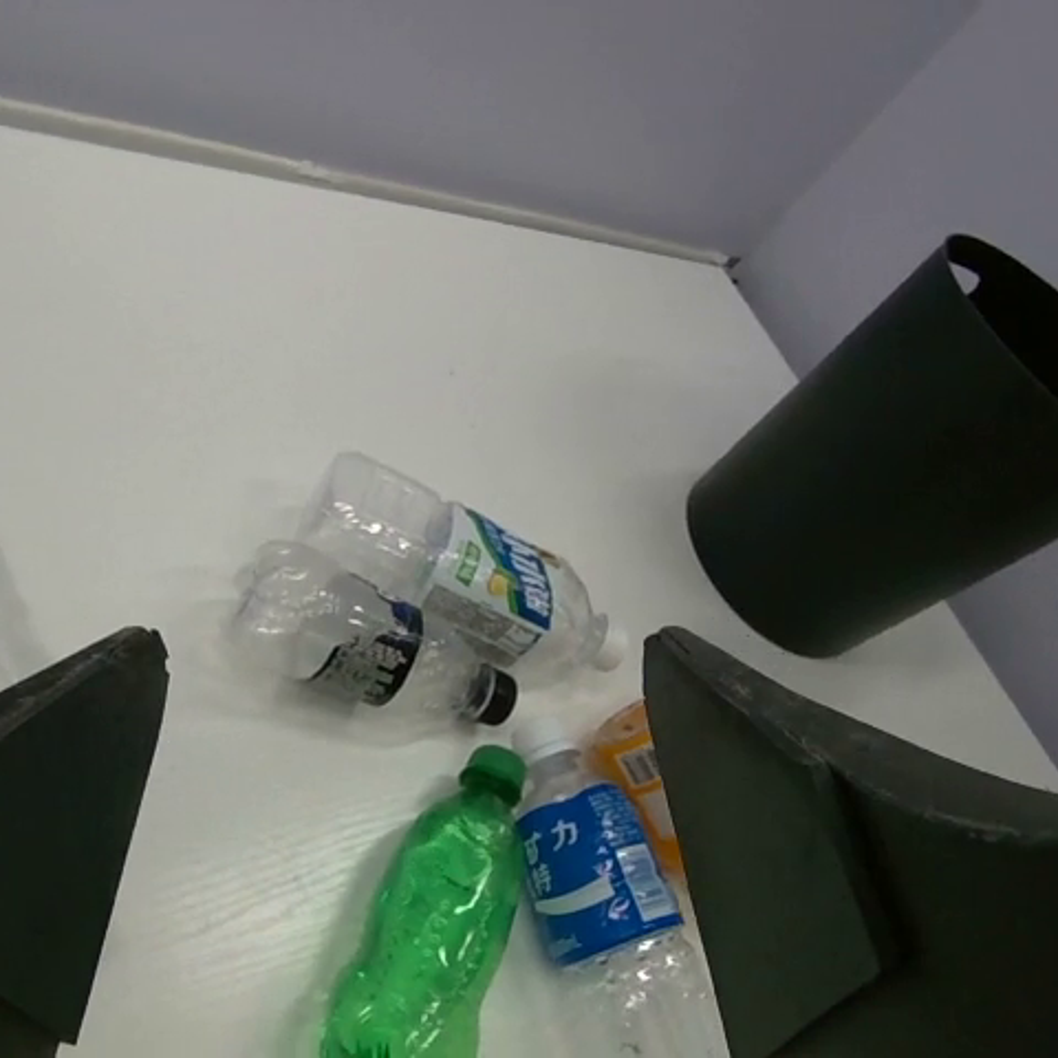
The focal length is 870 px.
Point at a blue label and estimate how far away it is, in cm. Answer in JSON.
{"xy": [600, 893], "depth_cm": 38.3}
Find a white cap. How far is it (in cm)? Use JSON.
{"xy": [536, 739], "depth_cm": 43.8}
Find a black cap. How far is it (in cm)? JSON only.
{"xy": [499, 706], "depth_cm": 45.0}
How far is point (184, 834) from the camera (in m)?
0.369
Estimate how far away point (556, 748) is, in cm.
43.6
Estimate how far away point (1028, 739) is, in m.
0.716
